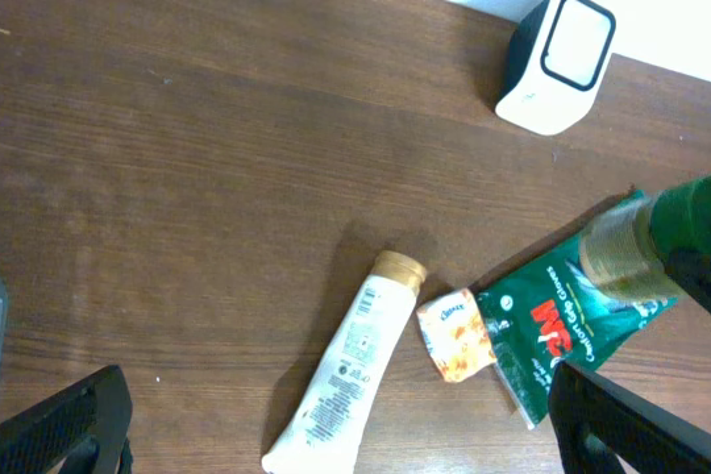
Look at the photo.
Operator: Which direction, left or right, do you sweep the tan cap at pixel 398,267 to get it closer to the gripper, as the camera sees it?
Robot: Left.
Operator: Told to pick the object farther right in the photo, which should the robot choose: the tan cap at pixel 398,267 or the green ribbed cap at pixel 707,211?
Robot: The green ribbed cap.
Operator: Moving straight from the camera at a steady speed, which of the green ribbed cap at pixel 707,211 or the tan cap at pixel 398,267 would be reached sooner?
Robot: The green ribbed cap.
